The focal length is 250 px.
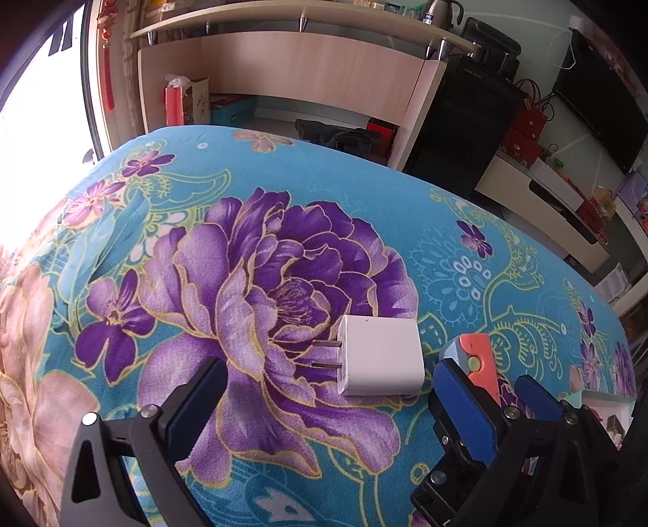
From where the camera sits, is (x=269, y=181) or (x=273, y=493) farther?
(x=269, y=181)

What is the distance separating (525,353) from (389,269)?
0.147 metres

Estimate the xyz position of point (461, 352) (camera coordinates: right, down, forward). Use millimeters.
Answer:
(80, 40, 133)

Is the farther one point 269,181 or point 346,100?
point 346,100

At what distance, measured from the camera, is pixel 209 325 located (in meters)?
0.131

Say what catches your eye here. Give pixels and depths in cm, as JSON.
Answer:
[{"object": "white charger", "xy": [380, 355], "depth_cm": 12.0}]

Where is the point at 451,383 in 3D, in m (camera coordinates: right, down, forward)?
(0.053, 0.042, 0.092)

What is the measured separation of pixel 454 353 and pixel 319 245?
0.391ft

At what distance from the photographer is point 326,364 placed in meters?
0.134

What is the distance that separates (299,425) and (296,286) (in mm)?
85

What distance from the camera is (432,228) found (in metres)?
0.215

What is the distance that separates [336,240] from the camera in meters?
0.187

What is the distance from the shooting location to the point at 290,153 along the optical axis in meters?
0.248

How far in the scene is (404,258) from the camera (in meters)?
0.188

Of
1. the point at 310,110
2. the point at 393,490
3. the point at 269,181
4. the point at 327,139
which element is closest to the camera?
the point at 393,490

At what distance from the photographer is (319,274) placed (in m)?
0.167

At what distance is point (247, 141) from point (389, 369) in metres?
0.284

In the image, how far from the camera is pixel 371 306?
0.530ft
